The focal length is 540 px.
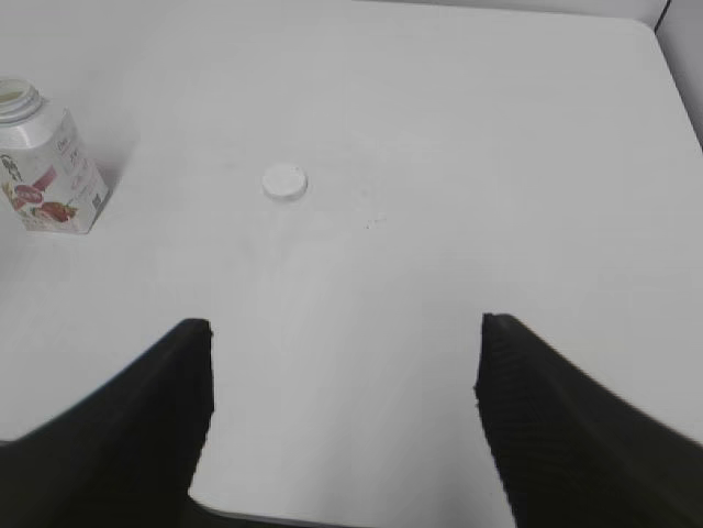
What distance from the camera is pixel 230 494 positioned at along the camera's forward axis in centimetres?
32.8

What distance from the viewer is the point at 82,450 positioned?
71 mm

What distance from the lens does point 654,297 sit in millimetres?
415

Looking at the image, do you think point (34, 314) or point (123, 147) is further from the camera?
point (123, 147)

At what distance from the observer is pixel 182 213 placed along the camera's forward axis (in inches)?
18.36

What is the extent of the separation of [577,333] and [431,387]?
0.118 meters

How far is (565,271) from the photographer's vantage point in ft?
1.411

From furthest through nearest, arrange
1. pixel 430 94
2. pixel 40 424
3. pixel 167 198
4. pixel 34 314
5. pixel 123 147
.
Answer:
pixel 430 94 > pixel 123 147 > pixel 167 198 > pixel 34 314 > pixel 40 424

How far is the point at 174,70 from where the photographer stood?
591mm

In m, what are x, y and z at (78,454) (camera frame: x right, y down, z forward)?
(-0.036, 0.027, 0.070)

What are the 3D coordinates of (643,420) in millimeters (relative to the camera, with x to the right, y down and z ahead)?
(42, 26, 79)

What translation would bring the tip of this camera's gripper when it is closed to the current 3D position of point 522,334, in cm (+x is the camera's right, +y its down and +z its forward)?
(3.4, -0.8, -1.5)

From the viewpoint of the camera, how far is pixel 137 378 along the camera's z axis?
0.091 m

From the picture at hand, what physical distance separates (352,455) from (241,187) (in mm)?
255

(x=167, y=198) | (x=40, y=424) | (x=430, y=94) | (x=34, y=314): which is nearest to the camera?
(x=40, y=424)

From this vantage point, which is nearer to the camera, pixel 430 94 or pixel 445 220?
pixel 445 220

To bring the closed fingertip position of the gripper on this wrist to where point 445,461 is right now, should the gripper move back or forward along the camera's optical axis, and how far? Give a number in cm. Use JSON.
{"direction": "forward", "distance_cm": 21.9}

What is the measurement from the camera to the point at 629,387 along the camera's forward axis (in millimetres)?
371

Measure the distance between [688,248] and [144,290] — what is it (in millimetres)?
436

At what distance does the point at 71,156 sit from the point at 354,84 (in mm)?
290

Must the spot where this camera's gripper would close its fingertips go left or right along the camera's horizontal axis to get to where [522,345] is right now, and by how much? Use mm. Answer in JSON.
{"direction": "right", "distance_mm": 33}

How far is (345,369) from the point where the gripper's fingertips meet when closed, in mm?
265

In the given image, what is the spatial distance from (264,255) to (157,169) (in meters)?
0.146

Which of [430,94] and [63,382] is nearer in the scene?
[63,382]

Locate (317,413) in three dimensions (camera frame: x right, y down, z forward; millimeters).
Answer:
(-24, 112, 360)

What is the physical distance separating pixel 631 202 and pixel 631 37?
26.7 cm

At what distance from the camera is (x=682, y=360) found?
1.258 feet
